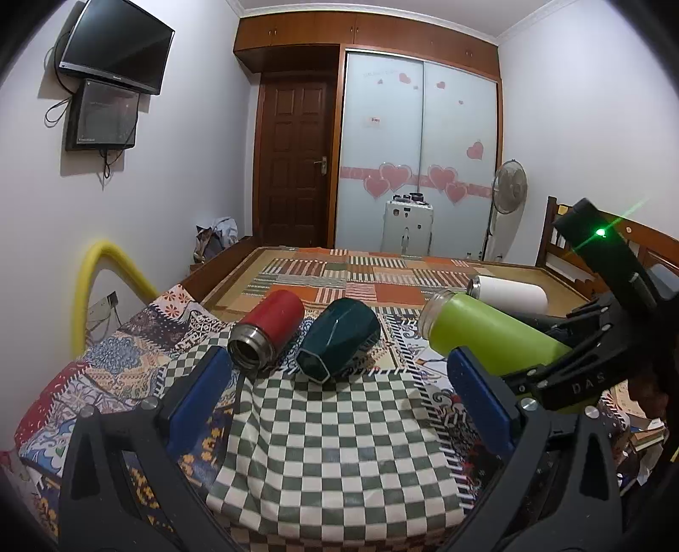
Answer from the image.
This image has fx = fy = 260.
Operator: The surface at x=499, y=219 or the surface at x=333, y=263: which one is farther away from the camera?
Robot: surface at x=499, y=219
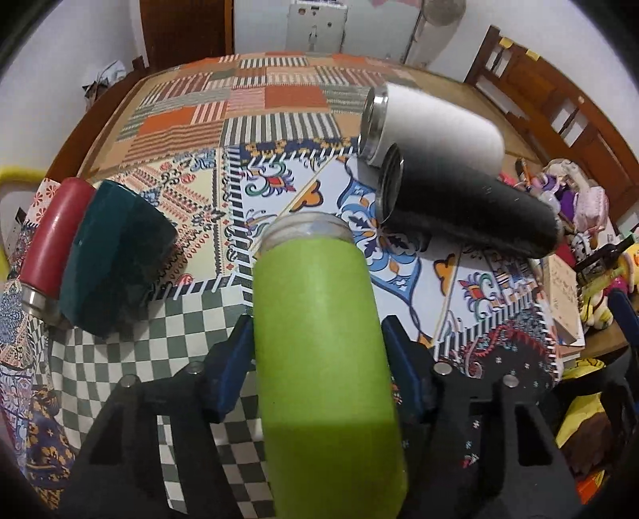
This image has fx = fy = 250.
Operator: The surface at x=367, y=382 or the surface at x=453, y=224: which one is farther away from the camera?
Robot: surface at x=453, y=224
